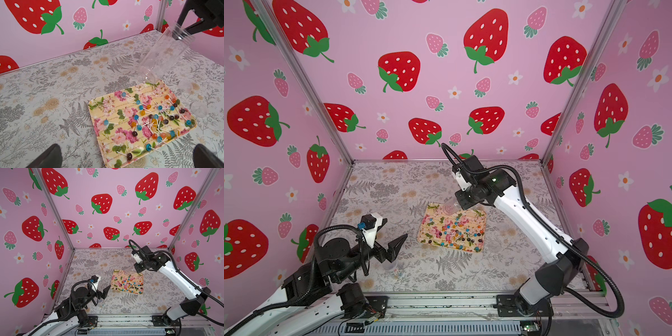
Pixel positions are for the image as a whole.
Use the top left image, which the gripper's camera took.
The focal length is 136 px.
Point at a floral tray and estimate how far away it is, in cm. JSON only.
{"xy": [107, 107], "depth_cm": 43.7}
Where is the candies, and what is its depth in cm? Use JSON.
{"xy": [157, 120], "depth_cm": 41.0}
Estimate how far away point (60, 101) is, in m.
0.45
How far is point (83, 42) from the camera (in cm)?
69.0
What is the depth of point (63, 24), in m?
0.59
